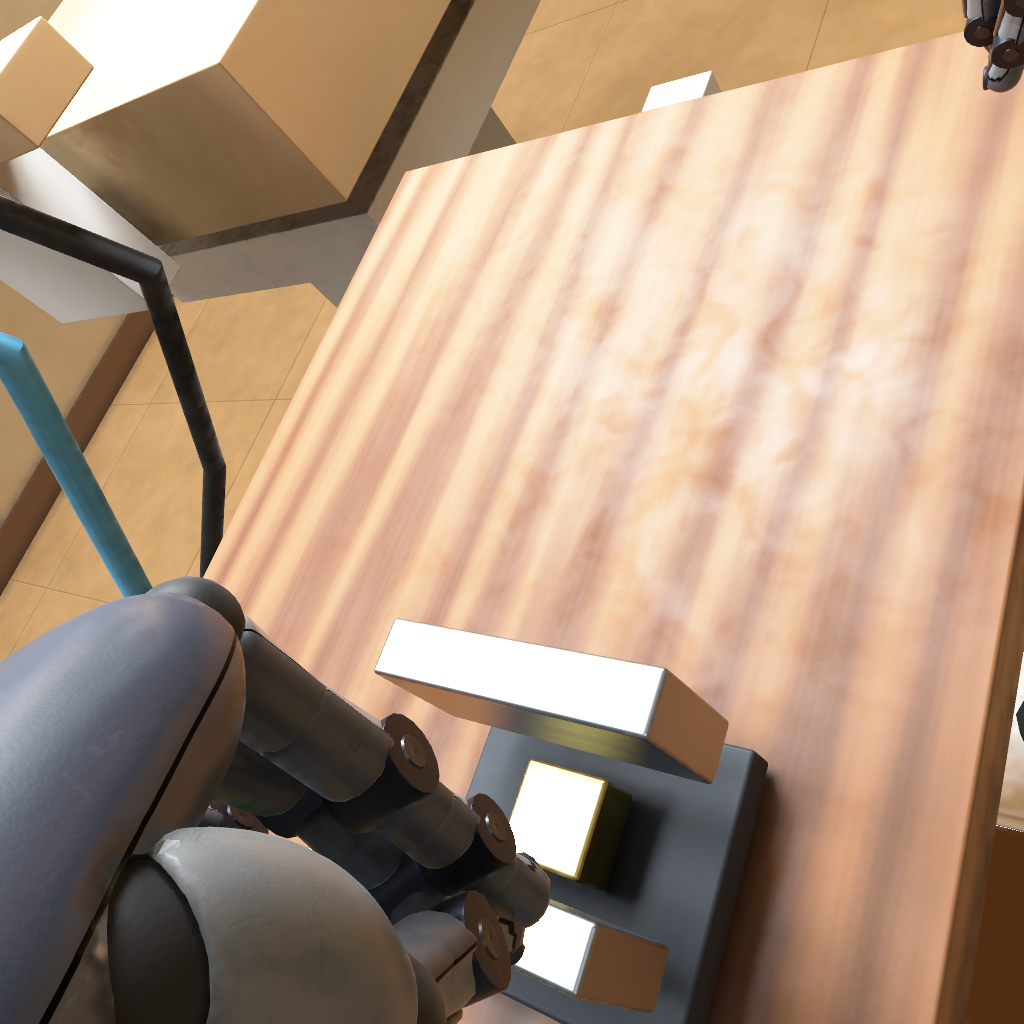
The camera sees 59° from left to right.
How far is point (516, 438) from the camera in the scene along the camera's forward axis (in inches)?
21.85

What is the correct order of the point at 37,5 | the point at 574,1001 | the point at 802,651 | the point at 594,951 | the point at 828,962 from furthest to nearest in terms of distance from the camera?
1. the point at 37,5
2. the point at 802,651
3. the point at 574,1001
4. the point at 828,962
5. the point at 594,951

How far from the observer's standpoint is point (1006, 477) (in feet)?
1.25

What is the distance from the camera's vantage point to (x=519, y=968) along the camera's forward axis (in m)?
0.28

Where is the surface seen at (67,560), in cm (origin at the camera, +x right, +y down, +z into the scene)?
(-121.8, 13.3, 249.8)

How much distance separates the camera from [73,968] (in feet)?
0.25

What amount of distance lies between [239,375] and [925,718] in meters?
2.35

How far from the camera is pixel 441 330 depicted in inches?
25.69

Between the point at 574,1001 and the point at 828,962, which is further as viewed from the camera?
the point at 574,1001

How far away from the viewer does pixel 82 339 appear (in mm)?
2771

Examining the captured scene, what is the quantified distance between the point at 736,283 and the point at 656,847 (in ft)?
1.03

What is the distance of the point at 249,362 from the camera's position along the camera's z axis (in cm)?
248.1

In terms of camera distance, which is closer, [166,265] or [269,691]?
[269,691]

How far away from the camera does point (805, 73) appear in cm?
57.3

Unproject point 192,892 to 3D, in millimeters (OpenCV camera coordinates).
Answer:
(-31, 37, 90)

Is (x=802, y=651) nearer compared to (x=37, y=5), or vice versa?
(x=802, y=651)

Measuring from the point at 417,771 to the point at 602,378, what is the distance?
1.331 ft

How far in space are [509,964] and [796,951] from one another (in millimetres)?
224

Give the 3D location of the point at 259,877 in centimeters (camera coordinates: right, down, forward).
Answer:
(-2.6, 3.8, 9.5)

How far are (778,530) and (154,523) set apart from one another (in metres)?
2.18

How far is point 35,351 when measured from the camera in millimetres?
2667

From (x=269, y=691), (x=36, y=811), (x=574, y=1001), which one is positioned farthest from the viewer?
(x=574, y=1001)

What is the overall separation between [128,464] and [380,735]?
2.65 metres
